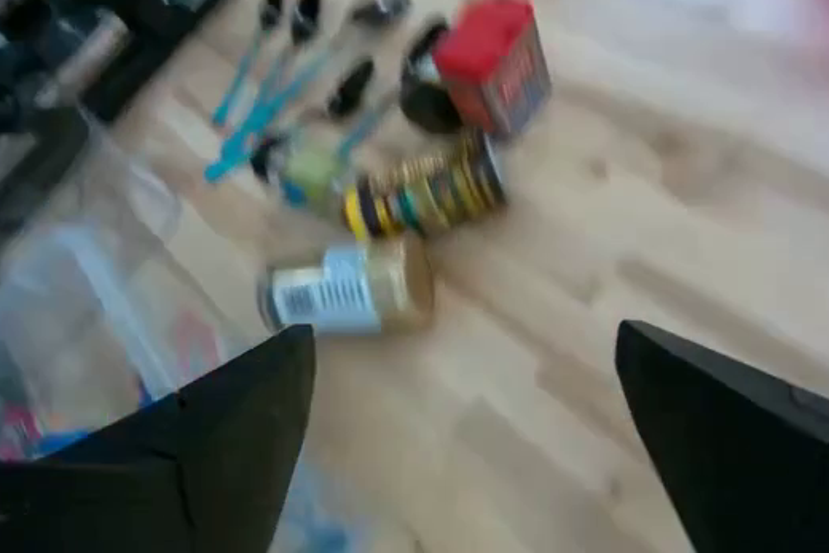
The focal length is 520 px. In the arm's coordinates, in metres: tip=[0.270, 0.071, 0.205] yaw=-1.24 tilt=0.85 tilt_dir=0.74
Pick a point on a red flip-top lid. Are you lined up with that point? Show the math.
Red flip-top lid: pixel (498, 13)
Going straight down, the gripper lands at: (606, 437)
Error right in the image ≈ -0.025 m
Error up in the image ≈ 0.256 m
Image right, in the arm's axes = (cos(yaw), sin(yaw)) = (cos(-1.24), sin(-1.24)) = (0.325, -0.946)
Image up, in the arm's axes = (-sin(yaw), cos(yaw)) = (0.946, 0.325)
Move = error right · image right + error up · image up = -0.025 · (0.325, -0.946) + 0.256 · (0.946, 0.325) = (0.234, 0.107) m
Target = tip + move = (0.270, 0.071) + (0.234, 0.107) = (0.504, 0.178) m
Distance to move = √(0.234² + 0.107²) = 0.257 m
Lined up (within 0.02 m)? 0.257 ≥ 0.02, so no
